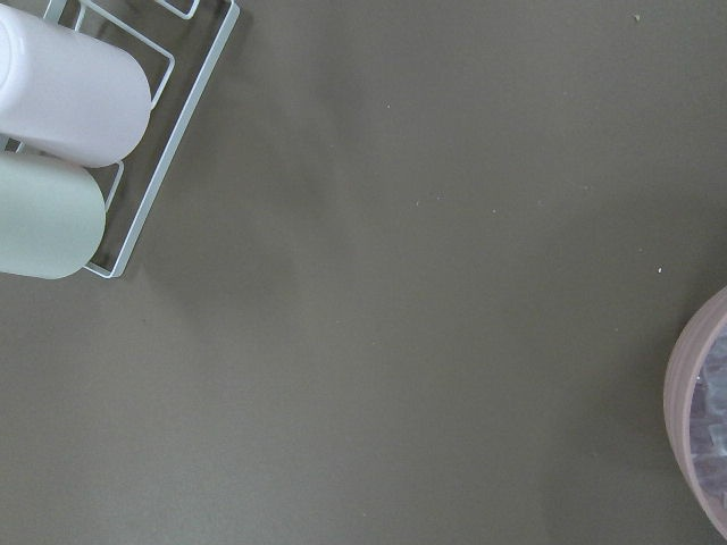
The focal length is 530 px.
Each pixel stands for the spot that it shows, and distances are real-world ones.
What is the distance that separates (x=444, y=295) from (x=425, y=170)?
0.094 m

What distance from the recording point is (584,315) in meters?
0.387

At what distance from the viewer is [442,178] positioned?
0.390 m

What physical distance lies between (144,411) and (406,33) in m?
0.354

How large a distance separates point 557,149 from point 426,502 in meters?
0.282

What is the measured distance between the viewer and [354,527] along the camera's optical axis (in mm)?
413

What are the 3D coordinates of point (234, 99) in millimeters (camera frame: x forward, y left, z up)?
(400, 98, 134)

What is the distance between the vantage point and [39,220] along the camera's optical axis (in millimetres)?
285

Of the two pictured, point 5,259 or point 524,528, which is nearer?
point 5,259

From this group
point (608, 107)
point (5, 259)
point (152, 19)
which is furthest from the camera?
point (152, 19)

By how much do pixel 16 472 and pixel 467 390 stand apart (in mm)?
378

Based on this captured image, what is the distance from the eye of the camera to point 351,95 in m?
0.392

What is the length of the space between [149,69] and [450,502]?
1.322 ft

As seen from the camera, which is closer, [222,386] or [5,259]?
[5,259]

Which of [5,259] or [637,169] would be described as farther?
[637,169]

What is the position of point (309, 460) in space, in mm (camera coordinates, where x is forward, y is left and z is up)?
(413, 43, -145)

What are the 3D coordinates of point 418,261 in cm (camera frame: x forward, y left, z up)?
(39.5, -4.1, 1.0)

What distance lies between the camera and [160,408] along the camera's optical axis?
1.384ft

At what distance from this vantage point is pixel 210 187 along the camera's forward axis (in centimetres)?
40.6

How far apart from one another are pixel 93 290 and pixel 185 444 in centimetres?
14.3

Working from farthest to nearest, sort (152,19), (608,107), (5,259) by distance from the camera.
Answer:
(152,19)
(608,107)
(5,259)

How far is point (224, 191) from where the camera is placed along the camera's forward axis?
0.406 metres

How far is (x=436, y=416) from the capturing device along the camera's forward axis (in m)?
0.402
